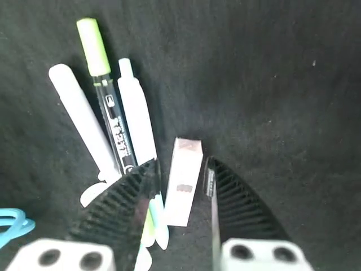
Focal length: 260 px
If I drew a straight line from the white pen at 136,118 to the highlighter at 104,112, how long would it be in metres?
0.017

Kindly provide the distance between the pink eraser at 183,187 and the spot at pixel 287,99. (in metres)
0.077

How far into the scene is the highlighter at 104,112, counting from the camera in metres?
0.135

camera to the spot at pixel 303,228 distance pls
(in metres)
0.189

